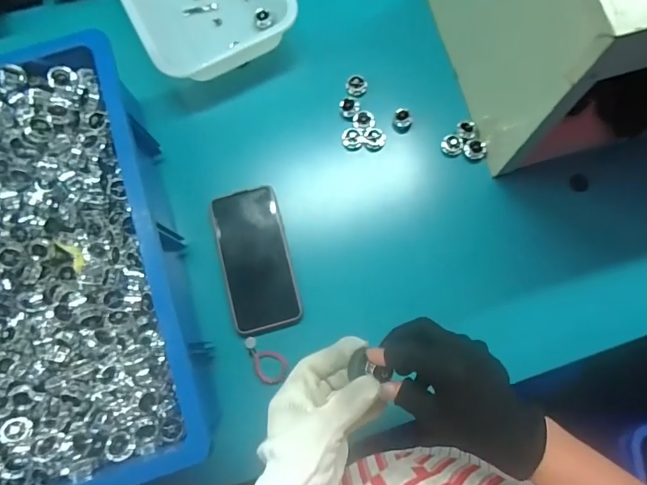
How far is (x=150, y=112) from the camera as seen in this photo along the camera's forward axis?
615 mm

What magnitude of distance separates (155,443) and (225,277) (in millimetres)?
185

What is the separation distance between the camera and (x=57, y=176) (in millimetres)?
485

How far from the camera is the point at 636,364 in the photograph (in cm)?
101.1

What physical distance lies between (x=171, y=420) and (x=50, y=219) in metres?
0.262

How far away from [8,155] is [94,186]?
0.103m

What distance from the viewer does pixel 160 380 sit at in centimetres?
44.3

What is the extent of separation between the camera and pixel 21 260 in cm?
49.2

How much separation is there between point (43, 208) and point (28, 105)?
0.376 feet

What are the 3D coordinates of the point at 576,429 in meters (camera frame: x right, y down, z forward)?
(0.593, 0.438, 0.975)

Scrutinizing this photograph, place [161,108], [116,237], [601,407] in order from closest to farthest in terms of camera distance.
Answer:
1. [116,237]
2. [161,108]
3. [601,407]

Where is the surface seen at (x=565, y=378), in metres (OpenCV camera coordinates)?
(0.581, 0.326, 1.002)

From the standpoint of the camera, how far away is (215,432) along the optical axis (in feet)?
1.622

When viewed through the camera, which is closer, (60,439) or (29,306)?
(60,439)

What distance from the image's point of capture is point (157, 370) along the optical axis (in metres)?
0.443

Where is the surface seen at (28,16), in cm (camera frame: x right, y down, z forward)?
(-42.6, -32.9, 67.1)

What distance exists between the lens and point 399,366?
336 millimetres

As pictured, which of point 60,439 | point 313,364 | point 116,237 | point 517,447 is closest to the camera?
point 517,447

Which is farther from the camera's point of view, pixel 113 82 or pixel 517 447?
pixel 113 82

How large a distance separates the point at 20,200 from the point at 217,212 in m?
0.209

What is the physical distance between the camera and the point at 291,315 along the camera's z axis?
51.6 cm

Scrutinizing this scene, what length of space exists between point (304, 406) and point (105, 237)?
12.14 inches

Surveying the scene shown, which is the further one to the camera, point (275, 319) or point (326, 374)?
point (275, 319)
